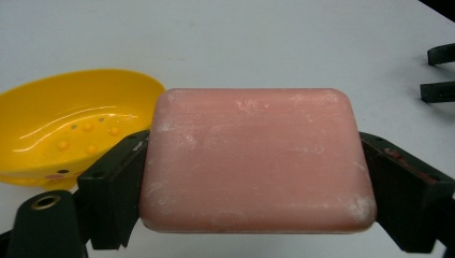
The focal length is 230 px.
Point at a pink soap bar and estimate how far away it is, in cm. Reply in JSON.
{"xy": [257, 169], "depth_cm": 6.6}
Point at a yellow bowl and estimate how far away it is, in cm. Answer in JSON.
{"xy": [71, 112], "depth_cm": 18.4}
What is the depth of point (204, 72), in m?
0.264
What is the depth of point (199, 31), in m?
0.303
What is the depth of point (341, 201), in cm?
6.3
